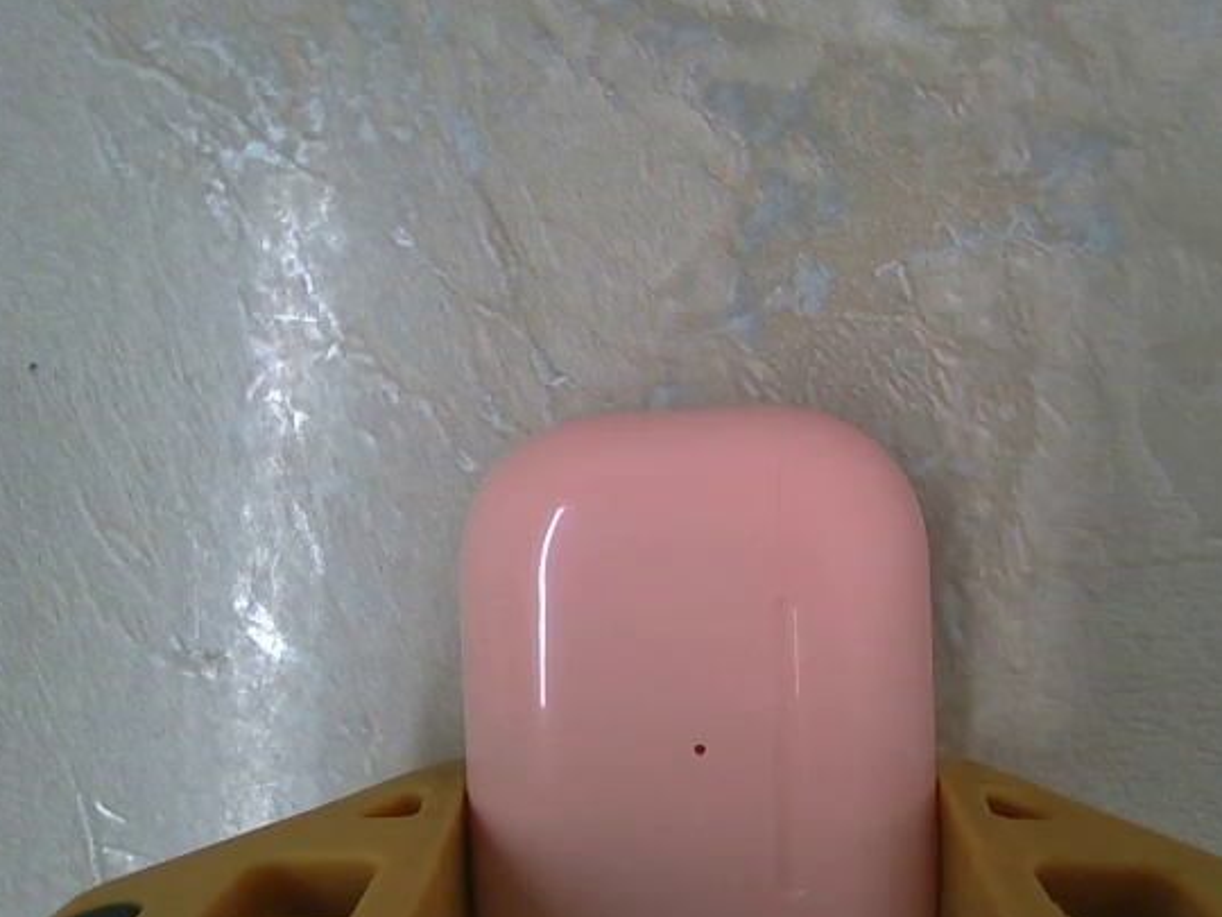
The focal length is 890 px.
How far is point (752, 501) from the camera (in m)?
0.081
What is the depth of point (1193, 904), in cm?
6.8
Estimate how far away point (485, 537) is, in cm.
8.4
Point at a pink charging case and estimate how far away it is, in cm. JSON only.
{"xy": [695, 585], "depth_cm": 8.0}
